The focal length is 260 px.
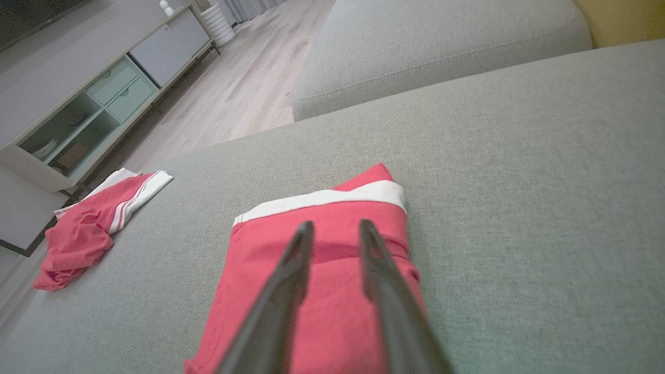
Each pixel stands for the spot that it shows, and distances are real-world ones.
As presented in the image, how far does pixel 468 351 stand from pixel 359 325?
0.071 m

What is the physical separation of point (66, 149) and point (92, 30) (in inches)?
42.72

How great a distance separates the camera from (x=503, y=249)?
177 millimetres

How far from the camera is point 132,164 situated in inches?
70.05

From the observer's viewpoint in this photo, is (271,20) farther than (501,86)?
Yes

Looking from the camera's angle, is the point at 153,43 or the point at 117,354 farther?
the point at 153,43

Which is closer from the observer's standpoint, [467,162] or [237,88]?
[467,162]

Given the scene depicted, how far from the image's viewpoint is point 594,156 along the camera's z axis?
0.629ft

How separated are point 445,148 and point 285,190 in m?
0.177

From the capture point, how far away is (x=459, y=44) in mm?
423

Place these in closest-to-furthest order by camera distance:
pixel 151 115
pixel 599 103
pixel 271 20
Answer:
pixel 599 103, pixel 151 115, pixel 271 20

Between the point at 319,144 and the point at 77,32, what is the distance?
109.96 inches

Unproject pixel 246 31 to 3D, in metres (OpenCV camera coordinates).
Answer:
(-0.996, -2.036, 2.902)

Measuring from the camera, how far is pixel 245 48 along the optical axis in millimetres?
2456

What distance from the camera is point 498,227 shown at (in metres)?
0.187

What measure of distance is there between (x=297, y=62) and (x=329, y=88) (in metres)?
1.361

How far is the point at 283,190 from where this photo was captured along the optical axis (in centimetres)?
30.0

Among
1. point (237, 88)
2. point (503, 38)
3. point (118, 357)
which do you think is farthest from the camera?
point (237, 88)

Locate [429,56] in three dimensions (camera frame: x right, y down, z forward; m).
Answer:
(0.168, -0.264, 0.441)

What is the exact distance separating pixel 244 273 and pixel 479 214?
18.5 centimetres

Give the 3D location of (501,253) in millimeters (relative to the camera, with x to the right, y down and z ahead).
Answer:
(117, 32, 176)

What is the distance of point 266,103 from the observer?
1461 millimetres

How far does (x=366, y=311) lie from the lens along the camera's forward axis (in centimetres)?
14.8
